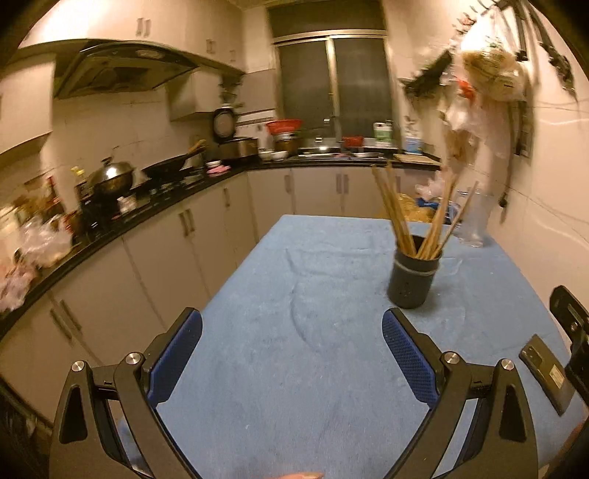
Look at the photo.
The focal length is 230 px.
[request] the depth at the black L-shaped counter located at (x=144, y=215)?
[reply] ~0.80 meters
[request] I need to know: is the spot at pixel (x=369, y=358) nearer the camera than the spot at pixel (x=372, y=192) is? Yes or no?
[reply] Yes
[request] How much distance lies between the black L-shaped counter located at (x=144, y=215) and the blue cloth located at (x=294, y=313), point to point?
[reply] ~0.81 meters
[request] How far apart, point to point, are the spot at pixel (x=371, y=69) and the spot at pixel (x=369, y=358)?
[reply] ~2.23 meters
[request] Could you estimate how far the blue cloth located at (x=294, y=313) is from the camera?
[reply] ~0.35 meters
